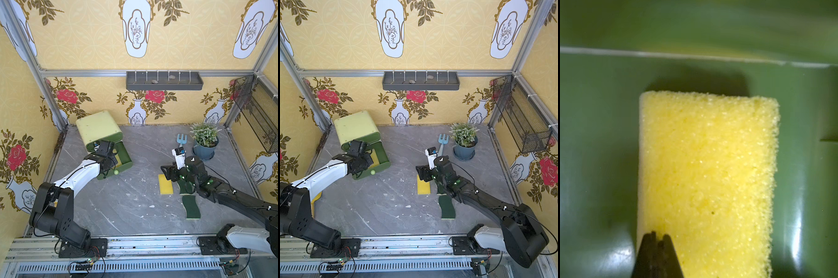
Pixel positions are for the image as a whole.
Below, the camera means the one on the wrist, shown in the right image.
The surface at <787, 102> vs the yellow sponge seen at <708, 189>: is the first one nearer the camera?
No

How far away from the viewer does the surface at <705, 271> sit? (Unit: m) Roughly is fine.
About 0.11 m

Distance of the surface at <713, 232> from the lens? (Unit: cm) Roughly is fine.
About 11 cm

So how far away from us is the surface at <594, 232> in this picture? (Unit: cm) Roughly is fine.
About 11 cm

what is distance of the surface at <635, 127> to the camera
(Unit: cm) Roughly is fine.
About 11 cm

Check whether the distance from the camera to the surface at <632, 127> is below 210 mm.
Yes

